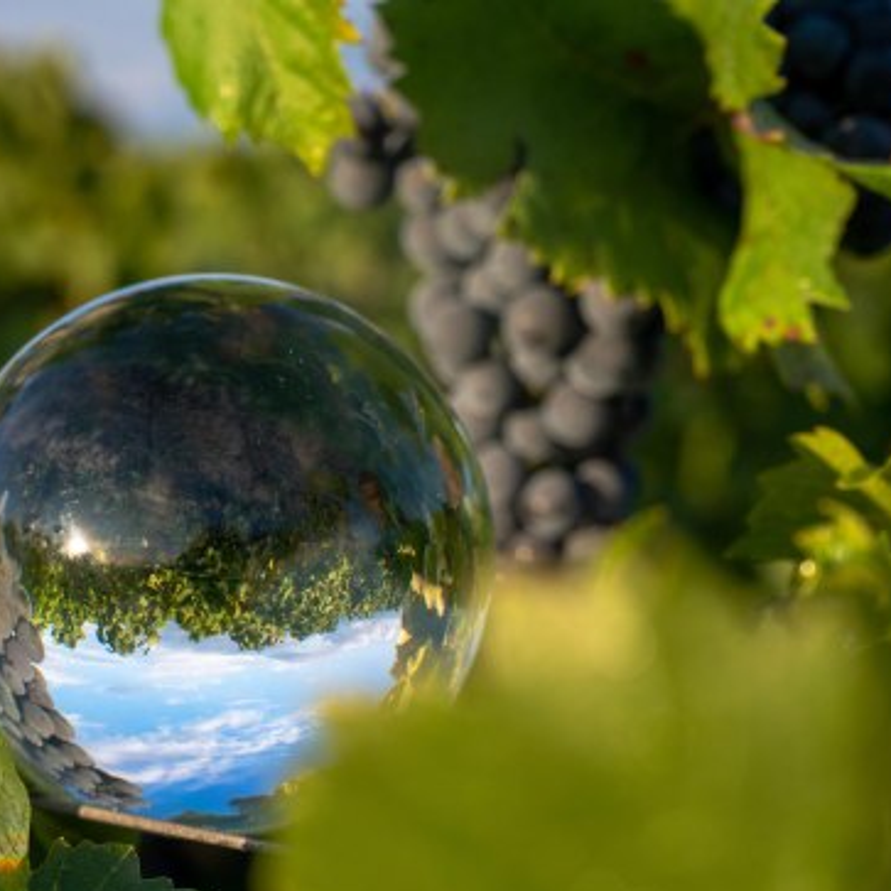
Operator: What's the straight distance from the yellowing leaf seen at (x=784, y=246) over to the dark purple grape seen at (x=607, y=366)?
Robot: Close to 0.079 meters.
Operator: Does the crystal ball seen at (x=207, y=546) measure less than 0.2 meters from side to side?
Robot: yes
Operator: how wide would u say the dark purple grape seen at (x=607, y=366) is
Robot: About 0.012 meters, judging by the image.
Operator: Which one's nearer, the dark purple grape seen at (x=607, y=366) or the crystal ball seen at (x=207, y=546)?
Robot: The crystal ball.
